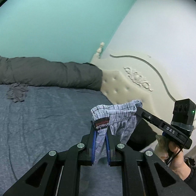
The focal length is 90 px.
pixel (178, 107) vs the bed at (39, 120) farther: The bed at (39, 120)
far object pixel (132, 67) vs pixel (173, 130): Pixel (132, 67)
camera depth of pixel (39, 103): 0.584 metres
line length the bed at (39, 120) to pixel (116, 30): 1.363 metres
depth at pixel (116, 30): 1.051 metres
